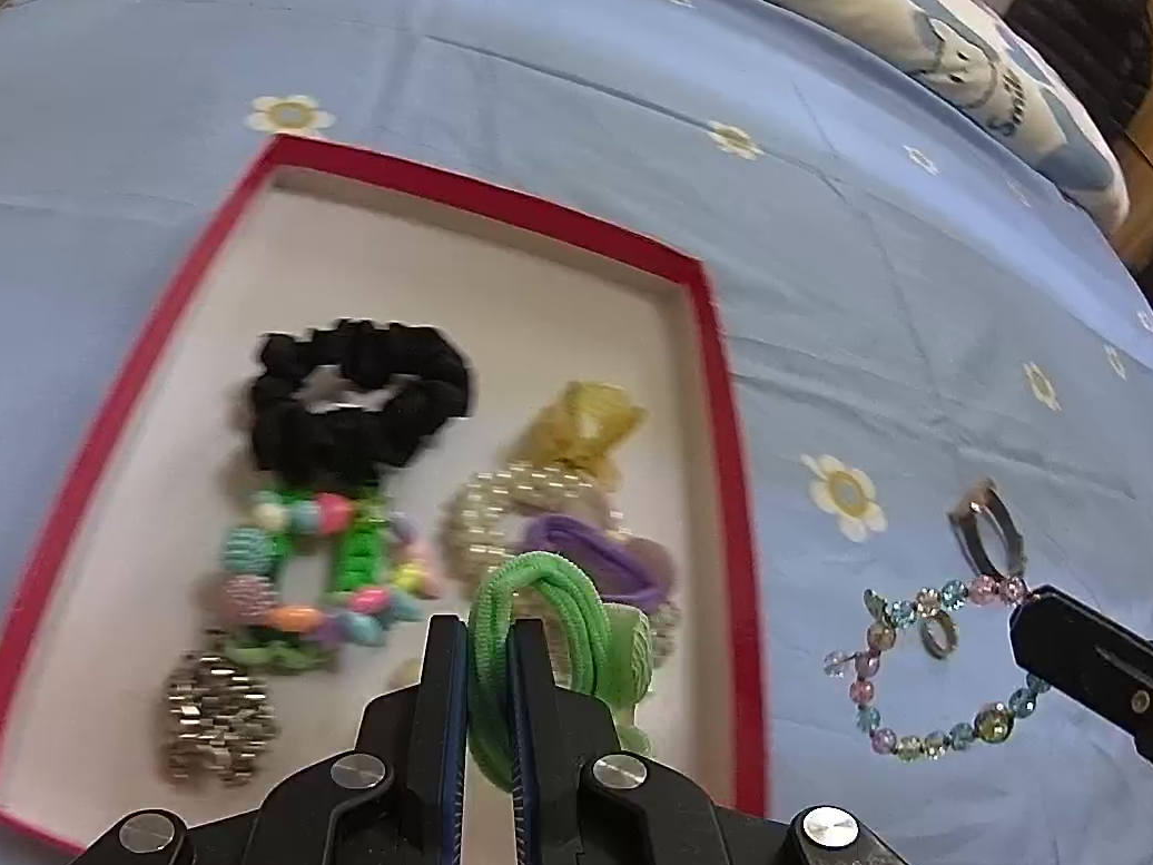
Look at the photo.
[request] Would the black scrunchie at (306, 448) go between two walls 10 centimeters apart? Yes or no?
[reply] yes
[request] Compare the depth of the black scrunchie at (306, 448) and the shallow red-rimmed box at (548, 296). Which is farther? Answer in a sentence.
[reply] Comparing how far the black scrunchie at (306, 448) and the shallow red-rimmed box at (548, 296) are from the camera, the farther is the shallow red-rimmed box.
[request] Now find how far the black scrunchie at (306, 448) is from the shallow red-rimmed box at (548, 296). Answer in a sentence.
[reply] As the crow flies, the shallow red-rimmed box at (548, 296) to the black scrunchie at (306, 448) is 150 millimeters.
